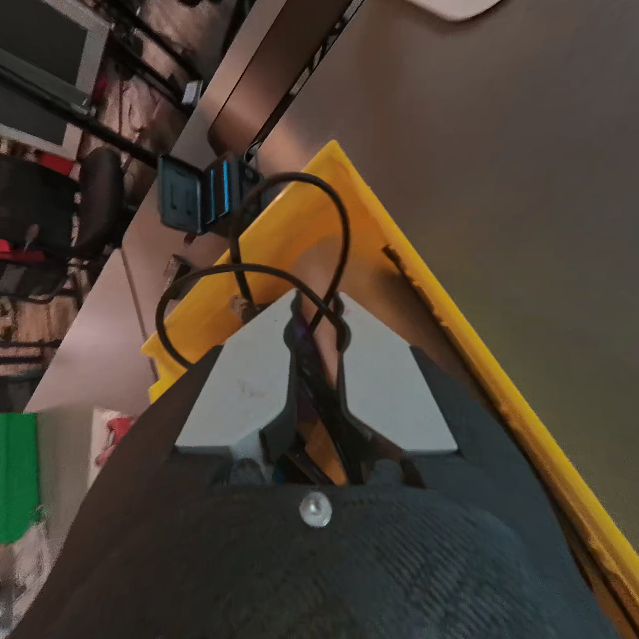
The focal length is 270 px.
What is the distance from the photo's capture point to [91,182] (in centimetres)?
142.2

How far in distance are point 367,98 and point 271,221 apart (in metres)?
0.178

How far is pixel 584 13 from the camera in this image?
0.165 meters

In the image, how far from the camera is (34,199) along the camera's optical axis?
1.432 metres

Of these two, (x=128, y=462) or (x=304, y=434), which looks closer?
(x=128, y=462)

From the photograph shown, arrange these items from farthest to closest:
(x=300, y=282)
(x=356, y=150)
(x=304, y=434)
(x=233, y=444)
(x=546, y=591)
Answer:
(x=356, y=150)
(x=304, y=434)
(x=300, y=282)
(x=233, y=444)
(x=546, y=591)

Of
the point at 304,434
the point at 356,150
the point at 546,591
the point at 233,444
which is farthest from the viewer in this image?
the point at 356,150

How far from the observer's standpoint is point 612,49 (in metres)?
0.157

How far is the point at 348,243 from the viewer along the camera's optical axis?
0.148 metres

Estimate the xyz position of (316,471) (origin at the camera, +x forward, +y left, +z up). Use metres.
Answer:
(0.190, 0.002, -0.105)

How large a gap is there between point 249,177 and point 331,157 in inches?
6.86

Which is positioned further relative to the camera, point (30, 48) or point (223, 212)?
point (30, 48)

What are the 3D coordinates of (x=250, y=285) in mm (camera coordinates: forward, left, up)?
(196, 50, 25)

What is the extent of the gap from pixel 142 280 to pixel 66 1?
366 mm

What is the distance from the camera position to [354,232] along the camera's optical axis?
6.66 inches

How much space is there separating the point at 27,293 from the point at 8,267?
1.169 ft

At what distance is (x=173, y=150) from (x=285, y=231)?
0.402 m

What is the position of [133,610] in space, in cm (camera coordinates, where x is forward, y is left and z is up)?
(3.9, 2.7, -4.2)

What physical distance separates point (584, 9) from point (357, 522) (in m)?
0.296

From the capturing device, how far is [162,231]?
42.8 centimetres

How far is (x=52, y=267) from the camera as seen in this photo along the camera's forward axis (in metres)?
1.812

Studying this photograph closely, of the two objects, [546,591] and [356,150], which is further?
[356,150]

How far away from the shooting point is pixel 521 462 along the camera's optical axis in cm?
6.2
